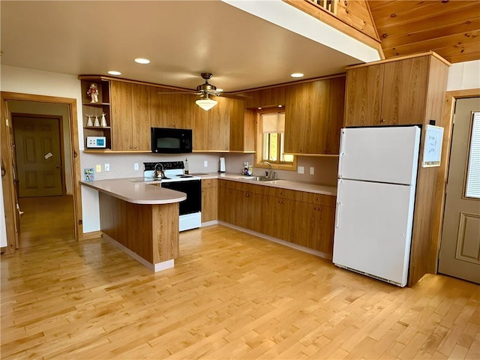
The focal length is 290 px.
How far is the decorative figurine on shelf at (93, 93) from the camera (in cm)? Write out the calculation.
Edge pixels: (92, 83), (92, 103)
Physical size: about 28.8 cm
Size in pixels = 103 - 83 = 20 px
Distance from the camera = focal length * physical size / size in pixels = 290 * 28.8 / 20 = 417.6 cm
